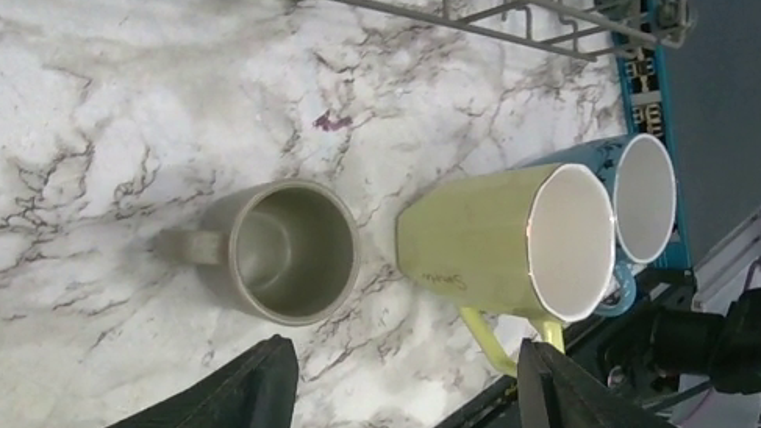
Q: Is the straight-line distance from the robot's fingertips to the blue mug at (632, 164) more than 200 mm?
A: yes
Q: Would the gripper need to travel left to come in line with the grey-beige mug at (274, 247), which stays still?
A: yes
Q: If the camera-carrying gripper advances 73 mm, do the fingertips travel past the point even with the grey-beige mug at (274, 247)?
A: no
